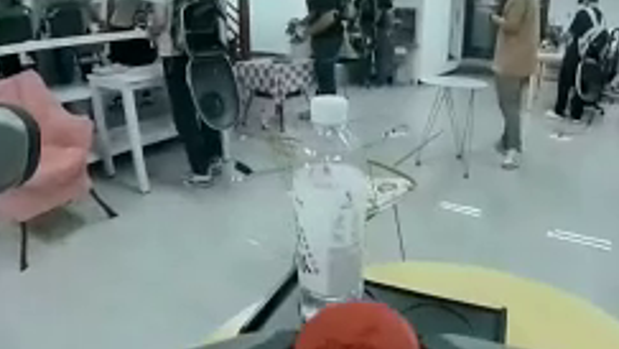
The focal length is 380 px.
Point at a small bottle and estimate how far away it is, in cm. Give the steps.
Location: (332, 189)
Edge pixels: (294, 206), (365, 206)
Apparent span = 365 - 294 = 71 px
True span: about 5.9 cm
Distance from the camera = focal length * true span / apparent span = 380 * 5.9 / 71 = 31.6 cm
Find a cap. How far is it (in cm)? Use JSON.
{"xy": [332, 113], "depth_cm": 30.1}
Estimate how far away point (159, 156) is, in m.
2.93
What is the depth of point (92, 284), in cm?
147.7
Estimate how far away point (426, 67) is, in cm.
588.9
